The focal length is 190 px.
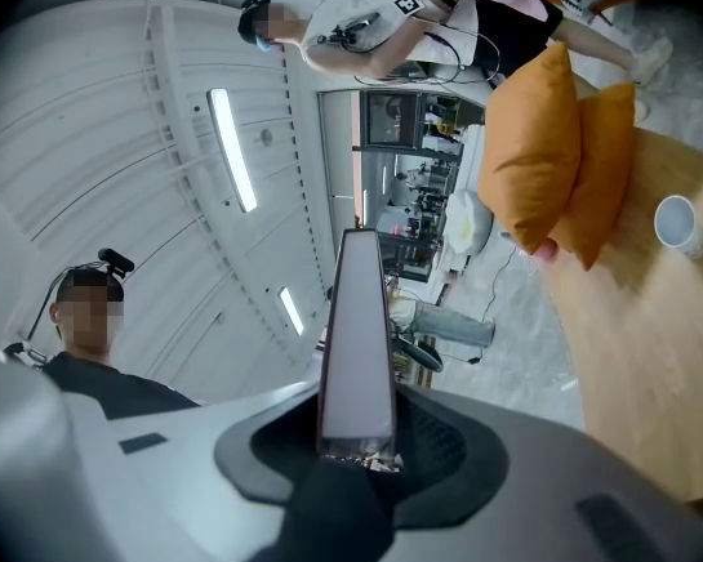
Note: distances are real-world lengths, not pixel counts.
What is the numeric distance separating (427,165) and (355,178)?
1330mm

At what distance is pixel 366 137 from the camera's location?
105.62 inches

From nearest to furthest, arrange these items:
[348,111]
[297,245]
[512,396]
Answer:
[512,396]
[348,111]
[297,245]

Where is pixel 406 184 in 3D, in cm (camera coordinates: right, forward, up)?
(102.8, 342.6, 183.8)

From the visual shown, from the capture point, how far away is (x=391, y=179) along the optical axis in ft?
11.11

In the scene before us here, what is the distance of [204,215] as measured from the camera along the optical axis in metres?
1.72

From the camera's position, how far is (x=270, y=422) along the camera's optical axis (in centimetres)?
6.3

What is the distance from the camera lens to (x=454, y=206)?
2364 mm

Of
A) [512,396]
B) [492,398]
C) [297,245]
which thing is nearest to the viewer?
[512,396]

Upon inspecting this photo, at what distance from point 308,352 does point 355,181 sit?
390.5 cm

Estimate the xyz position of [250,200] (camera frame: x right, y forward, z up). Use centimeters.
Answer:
(-102.3, 181.6, 82.4)

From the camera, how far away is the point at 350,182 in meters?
3.31

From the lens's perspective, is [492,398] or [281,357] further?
[281,357]

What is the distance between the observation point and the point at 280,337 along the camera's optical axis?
134.44 inches

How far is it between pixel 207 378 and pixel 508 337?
3.18 metres

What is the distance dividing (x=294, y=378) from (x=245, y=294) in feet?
8.77

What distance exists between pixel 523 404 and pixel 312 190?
3916 millimetres

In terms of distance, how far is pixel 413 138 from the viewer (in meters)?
2.49

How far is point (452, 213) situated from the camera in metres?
2.42

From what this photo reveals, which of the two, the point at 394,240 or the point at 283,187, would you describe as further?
the point at 394,240

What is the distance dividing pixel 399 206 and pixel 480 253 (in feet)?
6.83

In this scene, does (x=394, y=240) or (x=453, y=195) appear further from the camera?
(x=394, y=240)

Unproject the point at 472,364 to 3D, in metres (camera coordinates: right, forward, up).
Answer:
(1.256, 1.702, -0.859)
